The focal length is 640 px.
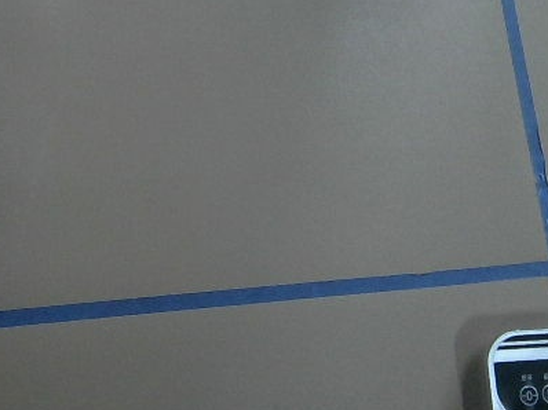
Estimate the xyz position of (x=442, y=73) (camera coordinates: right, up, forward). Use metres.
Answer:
(0.116, 0.091, 0.449)

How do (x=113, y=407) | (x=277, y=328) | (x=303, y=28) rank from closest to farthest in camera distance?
(x=113, y=407) → (x=277, y=328) → (x=303, y=28)

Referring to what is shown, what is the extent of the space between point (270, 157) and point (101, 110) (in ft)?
0.37

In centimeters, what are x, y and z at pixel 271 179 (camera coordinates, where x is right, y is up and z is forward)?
(-0.1, 1.7, 41.5)

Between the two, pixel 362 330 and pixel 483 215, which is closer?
pixel 362 330

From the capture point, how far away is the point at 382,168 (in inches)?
16.96

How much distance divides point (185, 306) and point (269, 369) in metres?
0.07

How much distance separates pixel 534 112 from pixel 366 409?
23.4 centimetres

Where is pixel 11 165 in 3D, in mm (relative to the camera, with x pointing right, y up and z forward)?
(-162, 24, 385)

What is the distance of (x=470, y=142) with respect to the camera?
1.460 feet

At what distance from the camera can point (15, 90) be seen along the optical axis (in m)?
0.39

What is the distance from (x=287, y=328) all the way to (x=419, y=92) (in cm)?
18.3

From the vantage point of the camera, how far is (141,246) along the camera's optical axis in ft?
1.29

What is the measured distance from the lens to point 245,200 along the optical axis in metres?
0.41

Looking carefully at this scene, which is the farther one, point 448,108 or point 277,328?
point 448,108

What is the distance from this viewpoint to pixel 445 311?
424 millimetres

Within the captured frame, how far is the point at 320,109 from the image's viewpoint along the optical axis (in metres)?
0.43

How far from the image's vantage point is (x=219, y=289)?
0.40 m

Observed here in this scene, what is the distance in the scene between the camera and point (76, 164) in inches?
15.47

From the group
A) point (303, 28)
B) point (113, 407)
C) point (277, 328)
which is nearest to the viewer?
point (113, 407)

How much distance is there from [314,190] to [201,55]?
11.6cm

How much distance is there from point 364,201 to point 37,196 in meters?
0.21
